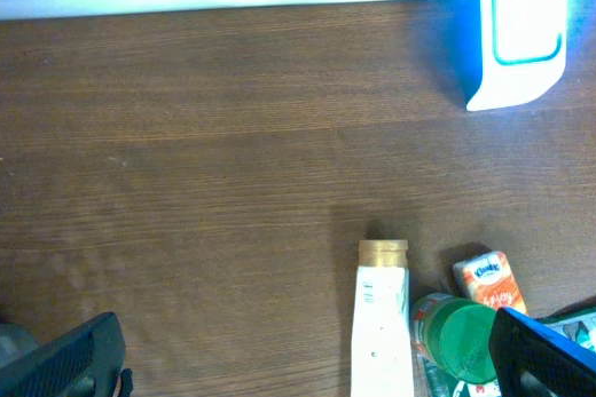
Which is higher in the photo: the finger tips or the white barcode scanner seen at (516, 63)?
The white barcode scanner seen at (516, 63)
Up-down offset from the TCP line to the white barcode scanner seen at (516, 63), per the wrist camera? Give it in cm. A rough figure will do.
Up 3 centimetres
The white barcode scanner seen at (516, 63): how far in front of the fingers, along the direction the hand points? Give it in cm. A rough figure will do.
32 centimetres
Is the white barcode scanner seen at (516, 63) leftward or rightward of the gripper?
Right
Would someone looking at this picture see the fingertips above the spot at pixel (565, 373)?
Yes
